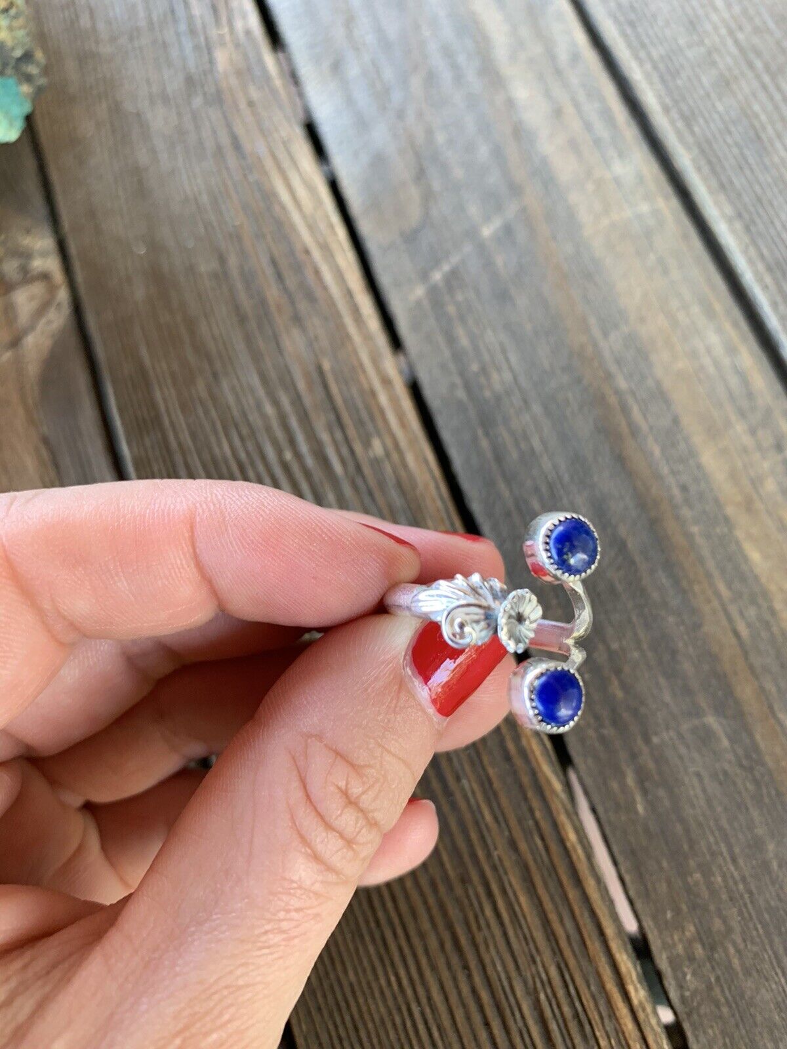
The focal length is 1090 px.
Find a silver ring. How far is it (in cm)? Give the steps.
Position in the image: (523, 618)
Edges: (527, 530), (561, 732)
Size in the image = √((561 - 527)² + (732 - 530)²) = 205 px
Real size ≈ 2.3 cm
Distance from the camera = focal length × real size / size in the image = 1090 × 2.3 / 205 = 12.2 cm
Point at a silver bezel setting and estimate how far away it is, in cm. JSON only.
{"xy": [527, 690], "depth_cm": 12.4}
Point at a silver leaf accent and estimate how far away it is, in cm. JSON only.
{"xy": [463, 608], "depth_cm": 12.2}
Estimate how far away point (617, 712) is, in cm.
16.2
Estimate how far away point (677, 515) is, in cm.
16.6
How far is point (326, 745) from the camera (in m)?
0.127
